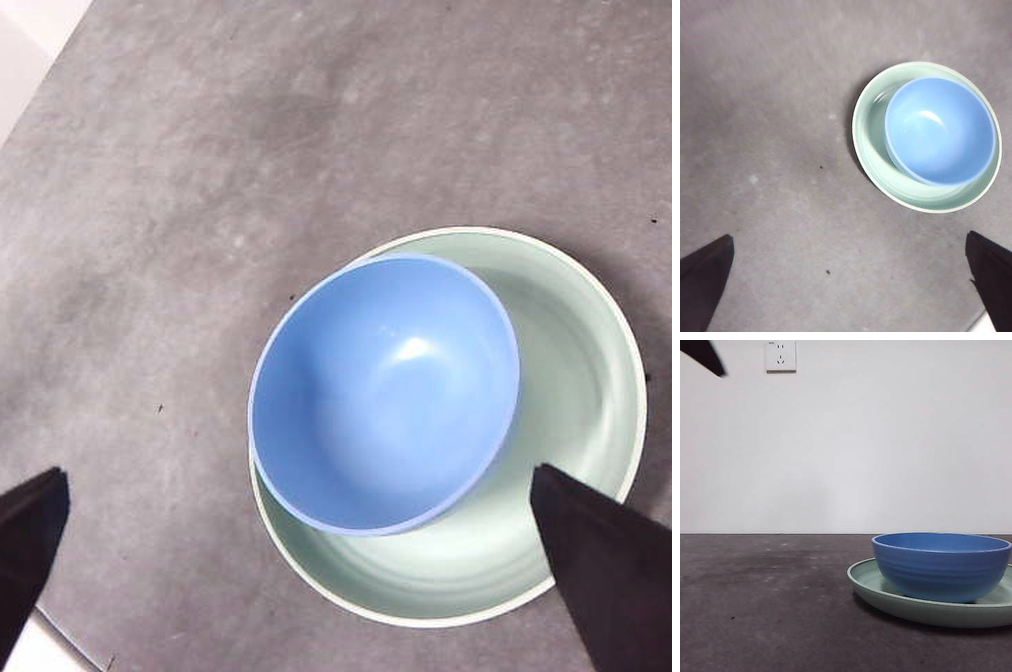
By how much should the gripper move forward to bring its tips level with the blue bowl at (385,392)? 20.6 cm forward.
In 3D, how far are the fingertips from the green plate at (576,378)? The gap is 21.9 cm.
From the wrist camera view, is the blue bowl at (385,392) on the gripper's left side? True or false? false
